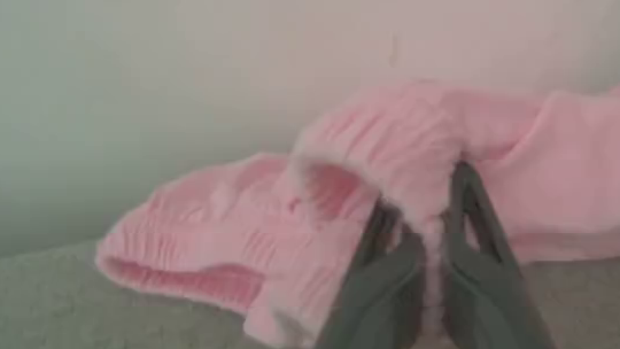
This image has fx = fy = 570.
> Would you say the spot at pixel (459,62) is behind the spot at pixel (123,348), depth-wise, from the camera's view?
Yes
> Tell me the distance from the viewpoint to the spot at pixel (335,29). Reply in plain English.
0.266 m or so.
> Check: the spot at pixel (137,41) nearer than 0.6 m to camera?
Yes
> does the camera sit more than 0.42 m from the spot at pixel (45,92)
No
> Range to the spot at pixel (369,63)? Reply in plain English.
That's 0.286 m.
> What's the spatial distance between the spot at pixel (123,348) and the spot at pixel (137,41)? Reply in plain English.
Approximately 0.121 m.
